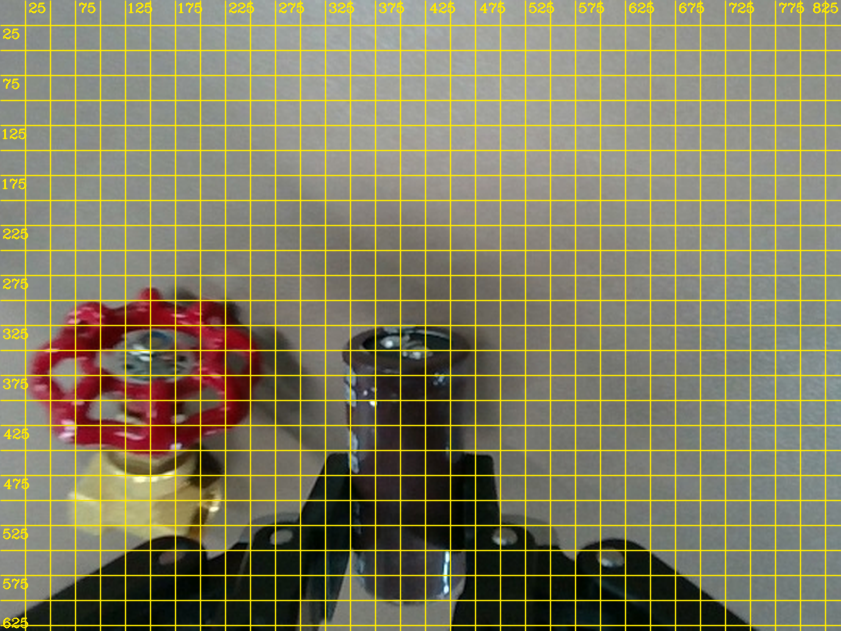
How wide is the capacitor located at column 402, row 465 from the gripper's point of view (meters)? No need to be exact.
0.03 m
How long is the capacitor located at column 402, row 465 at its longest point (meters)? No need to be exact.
0.07 m
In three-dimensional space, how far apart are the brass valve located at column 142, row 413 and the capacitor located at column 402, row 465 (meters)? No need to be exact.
0.06 m
